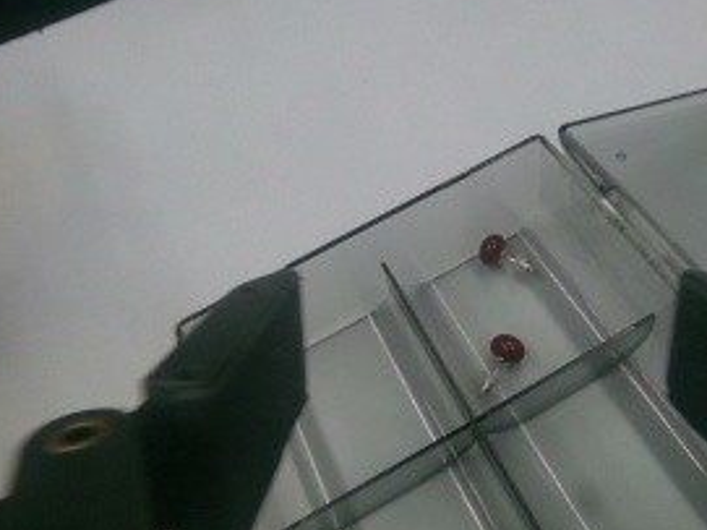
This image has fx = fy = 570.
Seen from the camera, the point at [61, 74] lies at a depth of 33.7 cm.
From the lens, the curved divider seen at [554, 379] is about 15.1 cm away.
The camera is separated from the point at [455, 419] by 17.5 cm.
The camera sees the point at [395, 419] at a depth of 18.4 cm.
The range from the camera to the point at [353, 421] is 18.7 cm.
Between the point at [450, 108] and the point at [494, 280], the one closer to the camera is the point at [494, 280].
